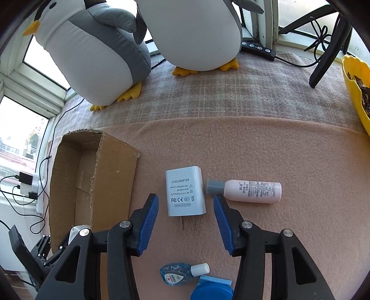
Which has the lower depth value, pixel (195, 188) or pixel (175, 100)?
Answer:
Pixel (195, 188)
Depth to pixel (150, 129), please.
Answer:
18.9 centimetres
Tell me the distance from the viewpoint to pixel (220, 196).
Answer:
10.5 centimetres
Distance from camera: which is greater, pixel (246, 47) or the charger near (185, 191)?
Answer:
Pixel (246, 47)
